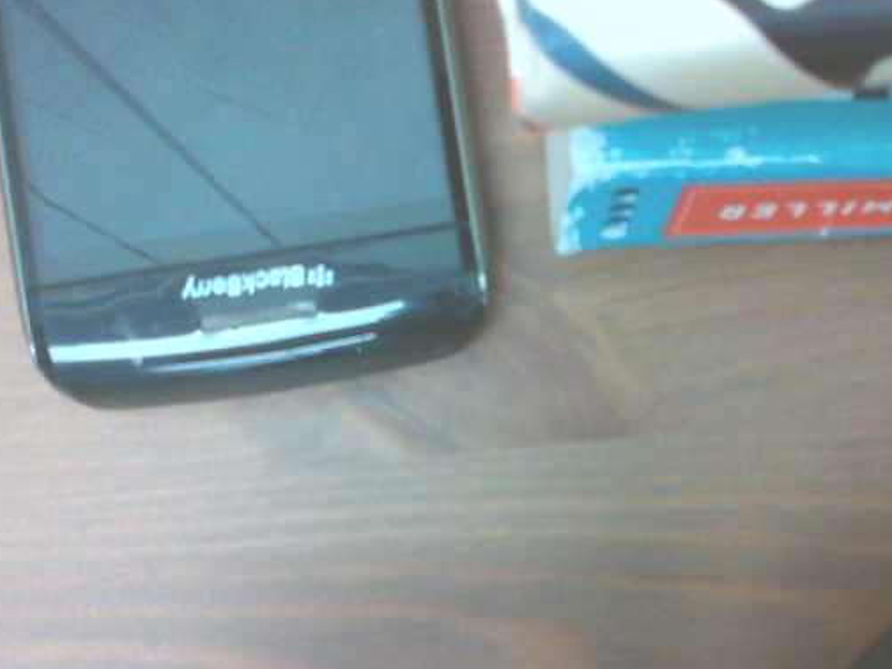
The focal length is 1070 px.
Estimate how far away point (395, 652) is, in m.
0.15
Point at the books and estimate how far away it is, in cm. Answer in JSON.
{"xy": [795, 153], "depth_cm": 12.1}
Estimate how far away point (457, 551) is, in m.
0.15
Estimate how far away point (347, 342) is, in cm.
13.7
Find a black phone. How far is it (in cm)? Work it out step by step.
Position in the image: (230, 170)
Endpoints: (6, 206), (470, 138)
Apparent size = √((470 - 6)² + (206 - 138)²) = 469 px
Actual size ≈ 5.9 cm
Depth = focal length · actual size / apparent size = 1070 · 5.9 / 469 = 13.5 cm
